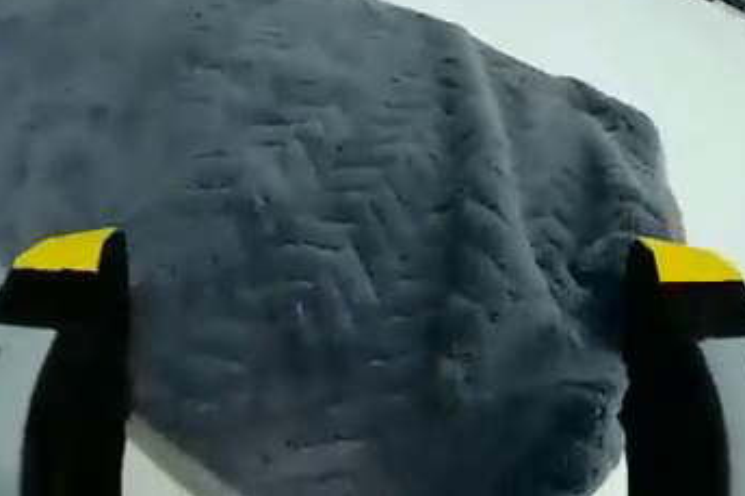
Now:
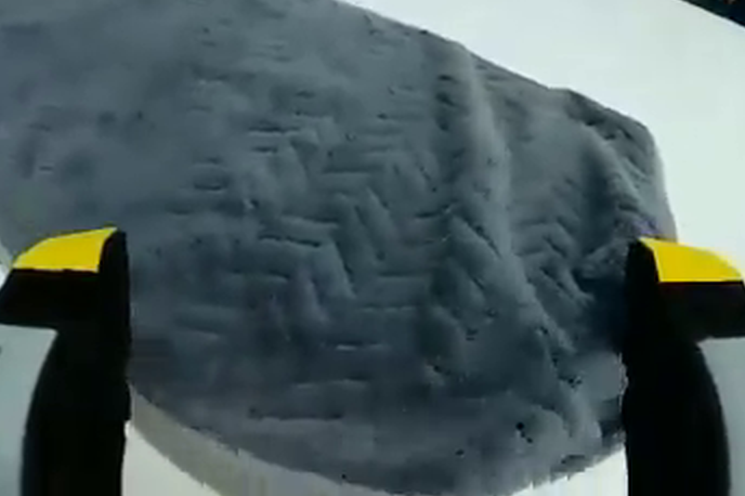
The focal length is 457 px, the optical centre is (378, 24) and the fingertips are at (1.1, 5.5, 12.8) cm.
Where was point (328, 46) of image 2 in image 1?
[326, 32]
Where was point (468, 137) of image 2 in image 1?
[476, 118]
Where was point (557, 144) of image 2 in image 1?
[557, 132]
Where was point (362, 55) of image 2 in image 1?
[362, 40]
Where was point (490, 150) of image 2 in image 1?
[497, 132]
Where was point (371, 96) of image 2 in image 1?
[374, 84]
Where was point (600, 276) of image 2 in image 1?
[599, 268]
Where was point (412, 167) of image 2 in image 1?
[424, 158]
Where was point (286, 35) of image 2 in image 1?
[283, 21]
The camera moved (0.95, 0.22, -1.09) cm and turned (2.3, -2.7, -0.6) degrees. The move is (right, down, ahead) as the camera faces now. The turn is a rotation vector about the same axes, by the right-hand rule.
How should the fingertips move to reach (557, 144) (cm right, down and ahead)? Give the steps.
Same point in image 1: (557, 132)
Lens distortion: noticeable, but triangulation still works here
Corrected for the turn = (557, 132) rotated by (-2.3, 2.7, 0.6) degrees = (583, 156)
Parallax in x = 583 − 557 = 26 px
Pixels from centre = 583 − 378 = 205 px
Depth = (focal length × move right − pixels from centre × move ahead) ÷ parallax = (457 × 0.95 − 205 × (-1.09)) ÷ 26 = (434.15 − (-223.45)) ÷ 26 = 657.6 ÷ 26 = 25.3 cm
Right of the camera ≈ 10.8 cm
Down from the camera ≈ 7.2 cm
Offset = (right, down, depth) − fingertips = (10.8, 7.2, 25.3) − (1.1, 5.5, 12.8) = (9.7, 1.7, 12.5) cm
If I closed now, would that point be between the fingertips? no
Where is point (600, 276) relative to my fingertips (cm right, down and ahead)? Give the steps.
Same point in image 1: (599, 268)
Lens distortion: too large to triangulate
Estimated depth ≈ 15.3 cm
Right of the camera ≈ 9.3 cm
Down from the camera ≈ 10.5 cm
Offset = (right, down, depth) − fingertips = (9.3, 10.5, 15.3) − (1.1, 5.5, 12.8) = (8.2, 5.0, 2.5) cm
If I closed now, would that point be between the fingertips? no
